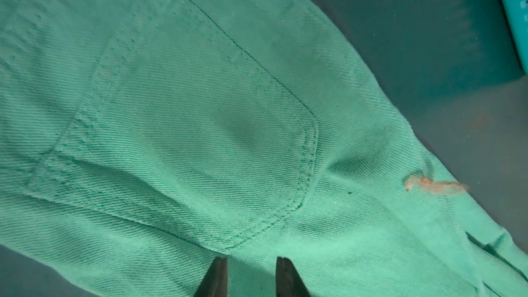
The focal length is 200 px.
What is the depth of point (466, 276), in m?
0.183
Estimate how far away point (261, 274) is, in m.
0.153
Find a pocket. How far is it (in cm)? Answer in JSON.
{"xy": [184, 151], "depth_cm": 12.6}
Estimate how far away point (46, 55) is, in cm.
10.5
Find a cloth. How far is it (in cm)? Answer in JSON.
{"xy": [184, 126], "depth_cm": 12.5}
